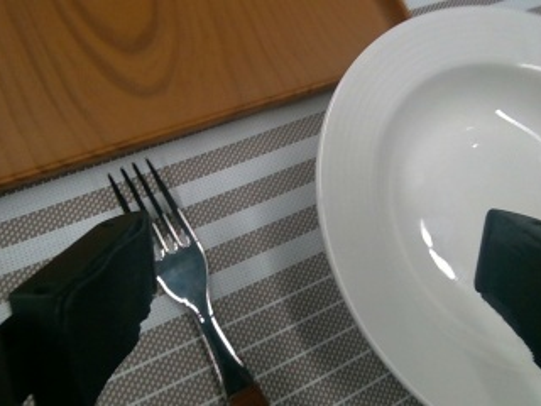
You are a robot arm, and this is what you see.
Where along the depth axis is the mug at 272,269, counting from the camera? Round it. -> no mug in view
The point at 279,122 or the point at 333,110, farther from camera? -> the point at 279,122
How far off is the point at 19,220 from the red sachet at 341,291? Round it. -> red sachet not visible
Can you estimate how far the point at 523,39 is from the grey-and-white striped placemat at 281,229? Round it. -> 6 inches
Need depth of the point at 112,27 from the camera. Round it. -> 8 inches
